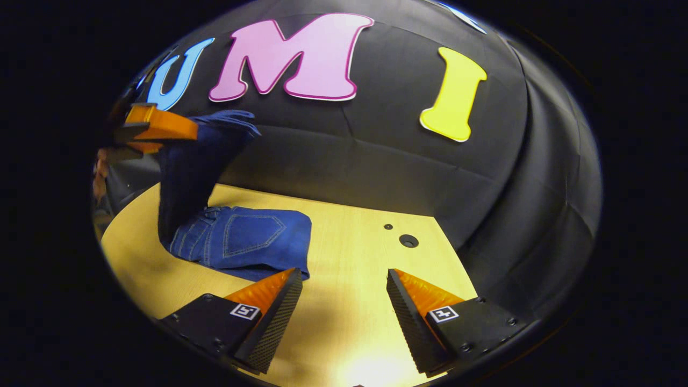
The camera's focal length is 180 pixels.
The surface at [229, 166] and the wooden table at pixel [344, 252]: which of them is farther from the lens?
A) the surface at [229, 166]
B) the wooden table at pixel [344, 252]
A
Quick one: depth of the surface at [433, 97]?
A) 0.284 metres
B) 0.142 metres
A
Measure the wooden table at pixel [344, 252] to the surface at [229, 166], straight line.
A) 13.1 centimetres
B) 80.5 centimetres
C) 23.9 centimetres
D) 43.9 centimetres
D
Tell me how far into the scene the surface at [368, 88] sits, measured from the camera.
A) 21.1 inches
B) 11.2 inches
B
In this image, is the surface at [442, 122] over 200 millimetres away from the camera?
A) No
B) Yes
B
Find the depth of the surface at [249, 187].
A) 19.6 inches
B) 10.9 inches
A
